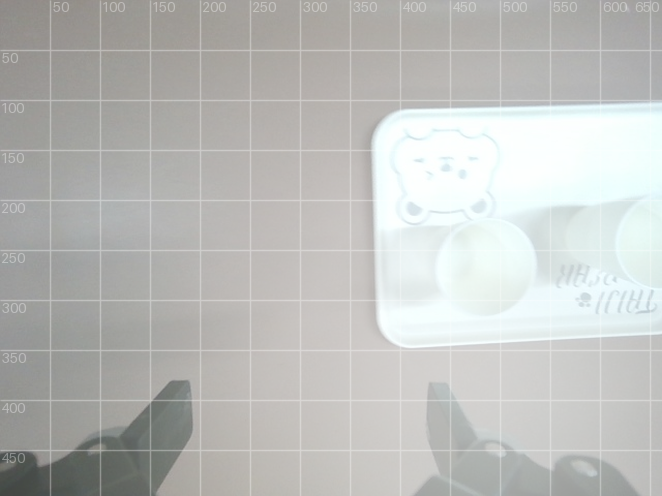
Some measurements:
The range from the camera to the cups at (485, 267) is 39 centimeters.
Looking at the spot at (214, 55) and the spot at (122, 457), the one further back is the spot at (214, 55).
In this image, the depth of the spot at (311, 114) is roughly 37 centimeters.
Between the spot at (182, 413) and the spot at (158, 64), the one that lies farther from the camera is the spot at (158, 64).
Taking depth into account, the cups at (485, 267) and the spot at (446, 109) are 15 centimeters apart.
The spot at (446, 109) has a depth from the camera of 36 centimeters.
